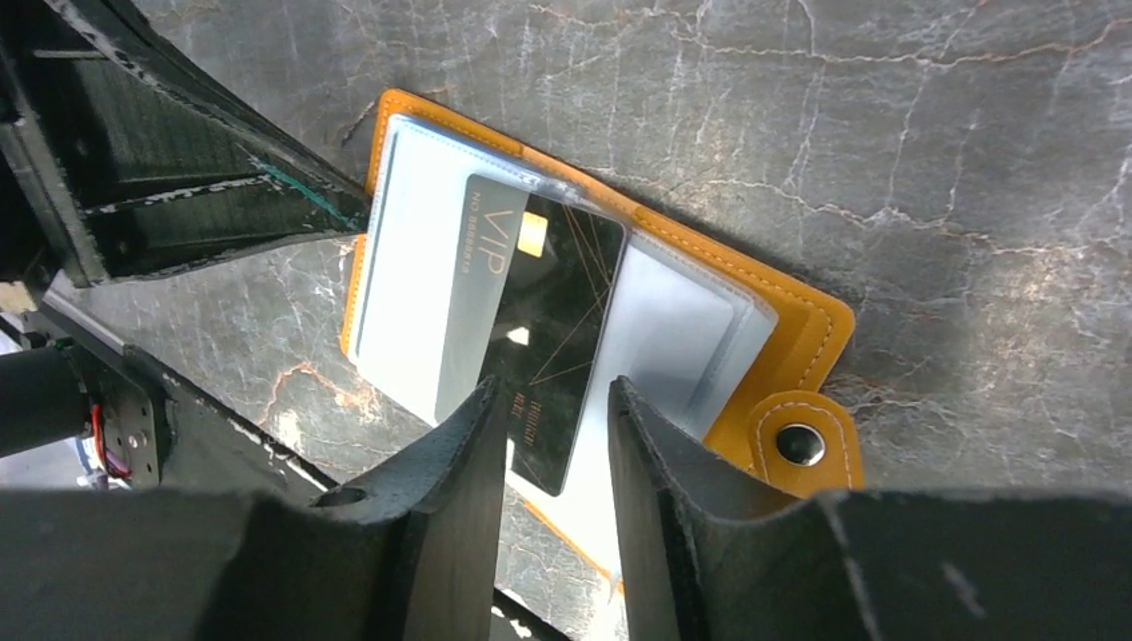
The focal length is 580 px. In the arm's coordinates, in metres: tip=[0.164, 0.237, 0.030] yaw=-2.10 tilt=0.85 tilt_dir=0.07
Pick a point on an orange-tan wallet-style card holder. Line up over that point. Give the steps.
Orange-tan wallet-style card holder: pixel (776, 403)
Where the gripper would land: (580, 375)
Error right in the picture ≈ 0.054 m
Error up in the picture ≈ 0.004 m
Picture right, in the arm's axes = (cos(yaw), sin(yaw)) = (cos(-2.10), sin(-2.10)) = (-0.505, -0.863)
Picture up, in the arm's axes = (-sin(yaw), cos(yaw)) = (0.863, -0.505)
Move = error right · picture right + error up · picture up = 0.054 · (-0.505, -0.863) + 0.004 · (0.863, -0.505) = (-0.024, -0.049) m
New position = tip + move = (0.164, 0.237) + (-0.024, -0.049) = (0.140, 0.188) m
Distance to move = √((-0.024)² + (-0.049)²) = 0.055 m
Lined up before moving (within 0.02 m)? 0.055 ≥ 0.02, so no
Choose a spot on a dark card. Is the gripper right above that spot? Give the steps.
Dark card: pixel (539, 354)
Where the gripper would land: (580, 375)
Error right in the picture ≈ -0.014 m
Error up in the picture ≈ 0.004 m
Picture right, in the arm's axes = (cos(yaw), sin(yaw)) = (cos(-2.10), sin(-2.10)) = (-0.505, -0.863)
Picture up, in the arm's axes = (-sin(yaw), cos(yaw)) = (0.863, -0.505)
Move = error right · picture right + error up · picture up = -0.014 · (-0.505, -0.863) + 0.004 · (0.863, -0.505) = (0.011, 0.010) m
New position = tip + move = (0.164, 0.237) + (0.011, 0.010) = (0.175, 0.247) m
Distance to move = √(0.011² + 0.010²) = 0.015 m
Lined up (within 0.02 m)? 0.015 < 0.02, so yes
